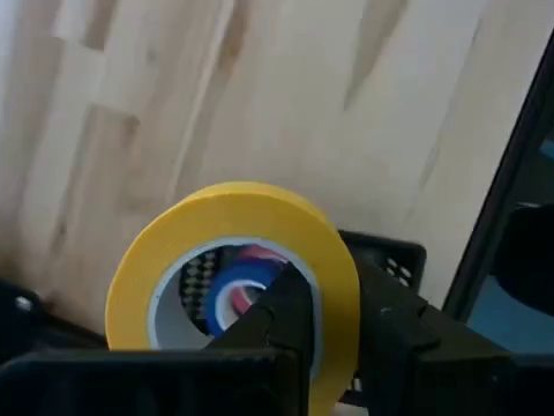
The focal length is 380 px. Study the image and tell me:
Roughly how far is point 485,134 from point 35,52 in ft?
1.170

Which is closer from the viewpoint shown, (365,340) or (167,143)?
(365,340)

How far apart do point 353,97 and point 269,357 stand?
10.67 inches

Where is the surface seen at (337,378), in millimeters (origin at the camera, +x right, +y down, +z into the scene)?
(14, 40, 87)

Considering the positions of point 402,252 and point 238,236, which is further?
point 402,252

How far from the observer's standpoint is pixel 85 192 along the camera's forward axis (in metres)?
0.308

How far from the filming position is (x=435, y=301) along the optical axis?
289mm

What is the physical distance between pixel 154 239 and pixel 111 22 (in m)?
0.276

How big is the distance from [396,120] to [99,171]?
23.7cm

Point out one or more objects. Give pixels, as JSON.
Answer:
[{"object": "tape roll", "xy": [233, 277]}]

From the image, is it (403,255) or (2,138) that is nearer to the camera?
(403,255)

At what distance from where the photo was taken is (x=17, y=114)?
308mm

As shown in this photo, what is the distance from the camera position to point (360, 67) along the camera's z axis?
279 millimetres

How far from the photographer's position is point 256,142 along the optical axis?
11.48 inches

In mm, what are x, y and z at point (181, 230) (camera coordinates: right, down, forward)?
(-21, 5, 85)

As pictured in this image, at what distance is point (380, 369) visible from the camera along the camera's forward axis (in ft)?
0.237

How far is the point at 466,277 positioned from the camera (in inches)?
11.23

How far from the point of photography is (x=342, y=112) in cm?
28.3
